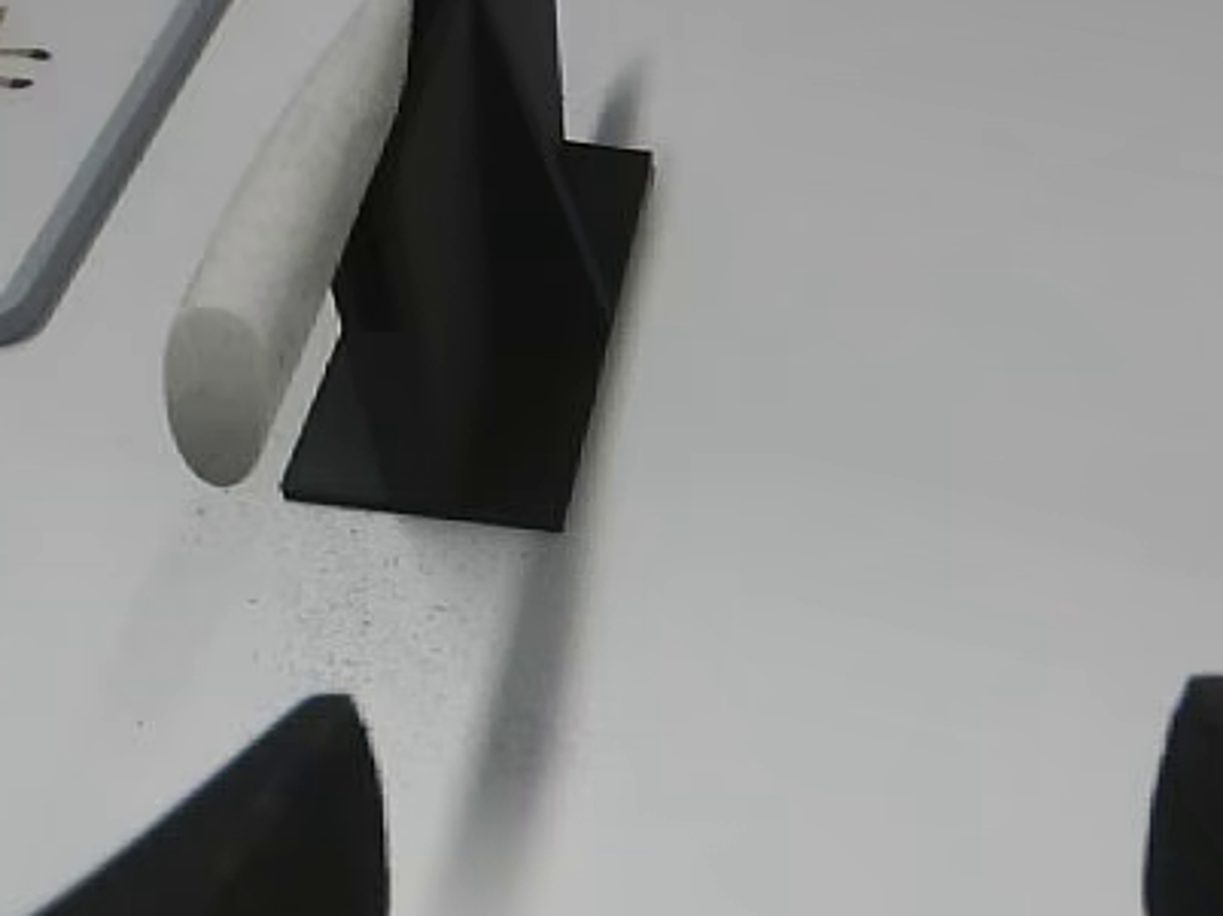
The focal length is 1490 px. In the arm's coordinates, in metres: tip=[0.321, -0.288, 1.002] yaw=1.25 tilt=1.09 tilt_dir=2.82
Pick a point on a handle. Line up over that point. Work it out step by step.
Handle: at (284, 217)
Going straight down, the gripper lands: below the image
Offset right in the image ≈ -0.086 m
Offset up in the image ≈ 0.156 m
Image right, in the arm's axes = (cos(yaw), sin(yaw)) = (cos(1.25), sin(1.25)) = (0.315, 0.949)
Image up, in the arm's axes = (-sin(yaw), cos(yaw)) = (-0.949, 0.315)
Move = offset right * image right + offset up * image up = -0.086 * (0.315, 0.949) + 0.156 * (-0.949, 0.315) = (-0.175, -0.032) m
New position = tip + move = (0.321, -0.288) + (-0.175, -0.032) = (0.146, -0.320) m
Length of the move = sqrt((-0.175)^2 + (-0.032)^2) = 0.178 m
Lined up already (within 0.02 m)? 0.178 >= 0.02, so no
